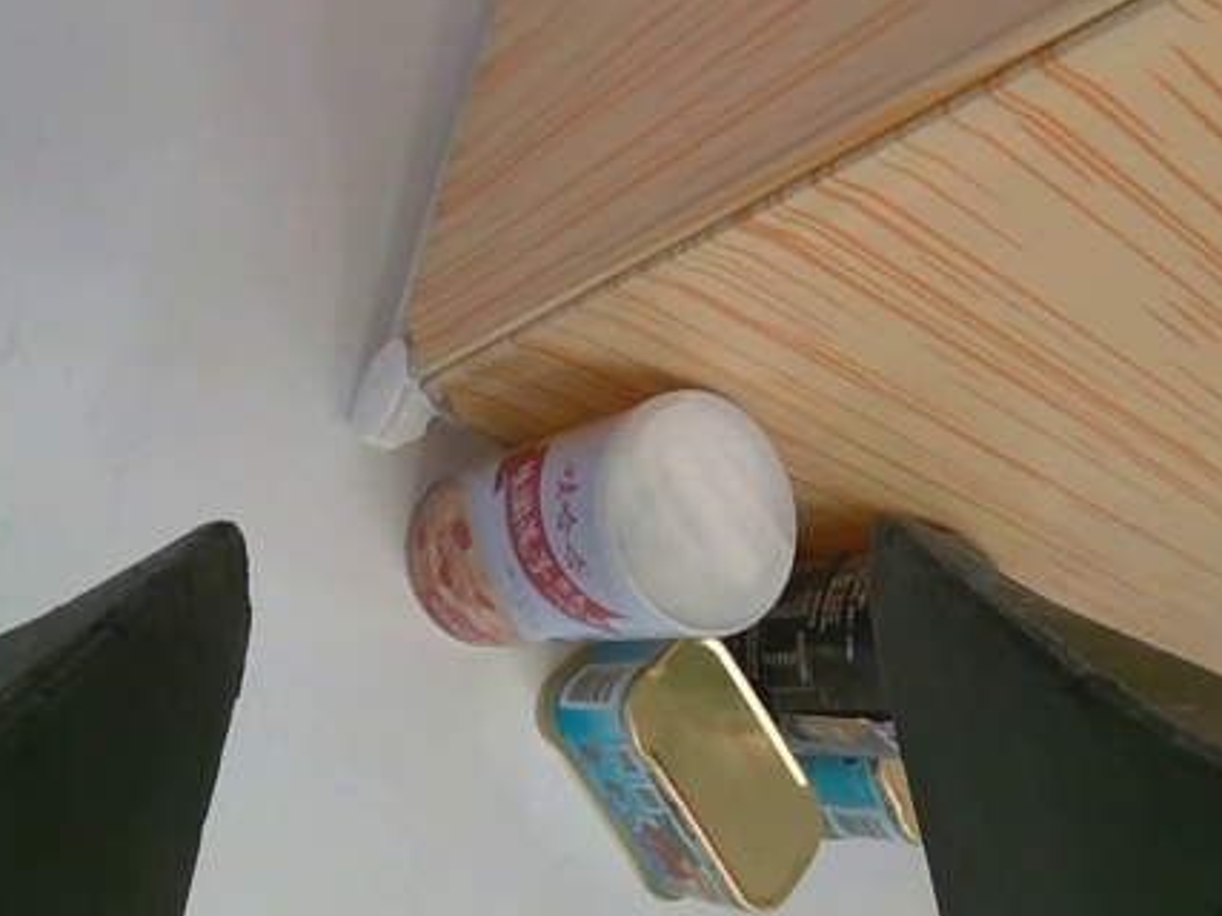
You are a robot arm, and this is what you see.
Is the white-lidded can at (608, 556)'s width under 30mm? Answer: No.
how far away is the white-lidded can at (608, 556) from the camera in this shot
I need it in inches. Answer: 11.2in.
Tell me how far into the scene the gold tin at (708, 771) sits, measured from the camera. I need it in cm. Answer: 36.8cm.
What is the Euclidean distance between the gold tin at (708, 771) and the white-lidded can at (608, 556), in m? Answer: 0.123m.
